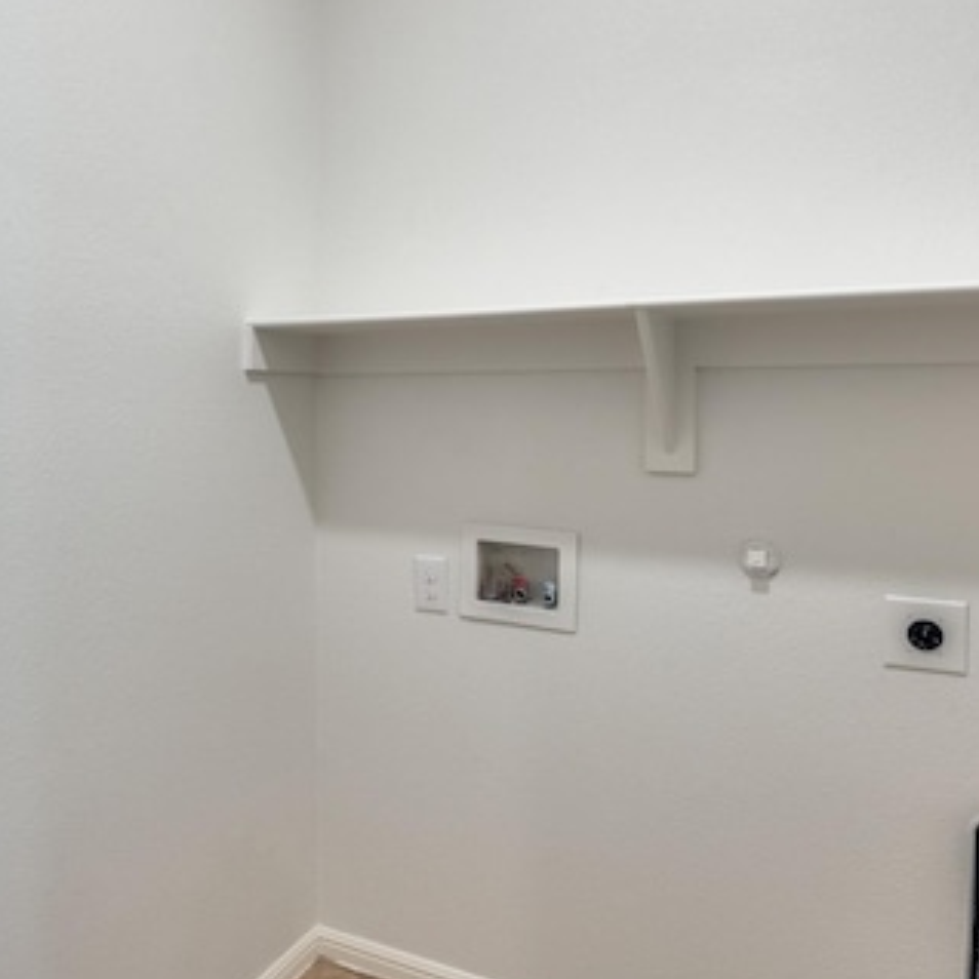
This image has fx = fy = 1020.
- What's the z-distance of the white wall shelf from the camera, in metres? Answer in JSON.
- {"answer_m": 1.60}
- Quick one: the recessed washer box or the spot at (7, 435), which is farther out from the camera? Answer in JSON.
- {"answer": "recessed washer box"}
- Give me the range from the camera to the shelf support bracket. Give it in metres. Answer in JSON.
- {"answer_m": 1.68}
